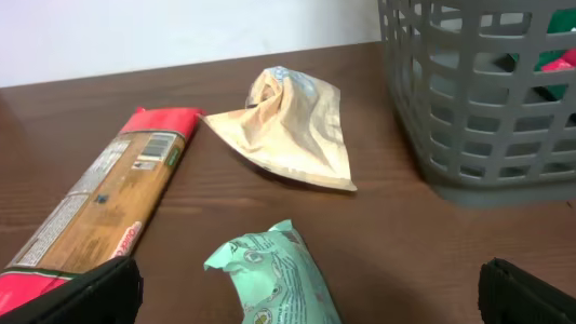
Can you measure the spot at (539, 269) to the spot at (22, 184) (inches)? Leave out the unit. 20.5
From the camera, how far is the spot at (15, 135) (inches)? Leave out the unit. 20.2
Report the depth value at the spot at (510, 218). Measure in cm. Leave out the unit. 28.1
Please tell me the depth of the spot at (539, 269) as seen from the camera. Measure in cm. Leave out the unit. 24.4
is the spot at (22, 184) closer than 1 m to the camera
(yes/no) Yes
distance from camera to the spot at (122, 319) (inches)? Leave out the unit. 3.6
